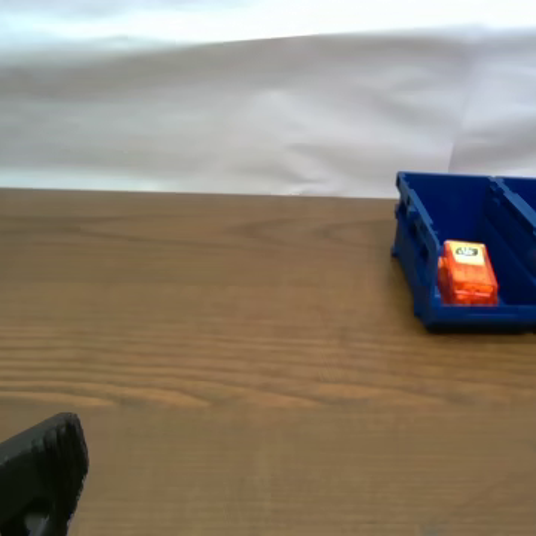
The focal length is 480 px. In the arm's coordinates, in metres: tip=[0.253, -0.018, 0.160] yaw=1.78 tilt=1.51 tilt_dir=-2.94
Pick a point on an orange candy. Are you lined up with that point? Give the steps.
Orange candy: pixel (465, 270)
Where the gripper would land, going straight down: below the image
Error right in the image ≈ 0.118 m
Error up in the image ≈ 0.284 m
Image right, in the arm's axes = (cos(yaw), sin(yaw)) = (cos(1.78), sin(1.78)) = (-0.208, 0.978)
Image up, in the arm's axes = (-sin(yaw), cos(yaw)) = (-0.978, -0.208)
Move = error right · image right + error up · image up = 0.118 · (-0.208, 0.978) + 0.284 · (-0.978, -0.208) = (-0.302, 0.056) m
New position = tip + move = (0.253, -0.018) + (-0.302, 0.056) = (-0.049, 0.038) m
Distance to move = √((-0.302)² + 0.056²) = 0.307 m
Lined up (within 0.02 m)? 0.307 ≥ 0.02, so no
